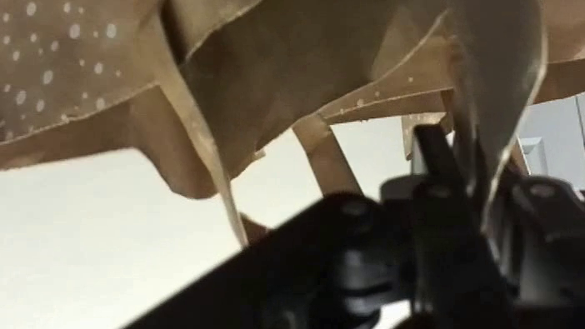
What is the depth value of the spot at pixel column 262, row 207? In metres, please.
0.709 m
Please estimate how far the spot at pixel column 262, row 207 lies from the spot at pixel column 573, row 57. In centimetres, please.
47.6 cm
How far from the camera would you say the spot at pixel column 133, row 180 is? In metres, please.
0.611 m
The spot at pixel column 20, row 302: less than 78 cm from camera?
yes
